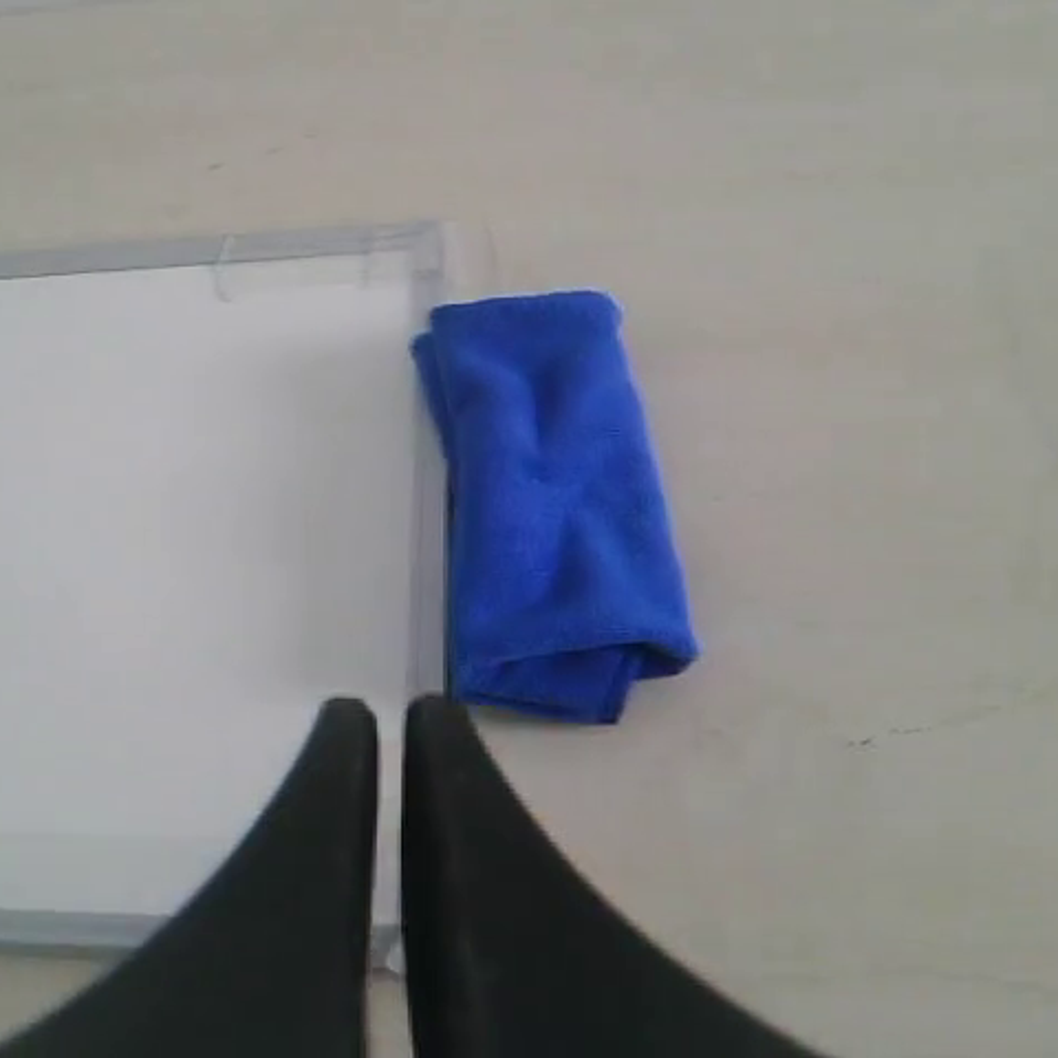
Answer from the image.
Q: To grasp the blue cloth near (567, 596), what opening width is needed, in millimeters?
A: 73
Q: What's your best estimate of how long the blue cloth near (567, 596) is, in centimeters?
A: 15.6
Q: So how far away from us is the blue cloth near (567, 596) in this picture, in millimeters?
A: 361
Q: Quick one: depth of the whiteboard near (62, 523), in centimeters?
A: 45.4
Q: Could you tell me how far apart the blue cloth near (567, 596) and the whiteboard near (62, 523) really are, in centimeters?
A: 21.9
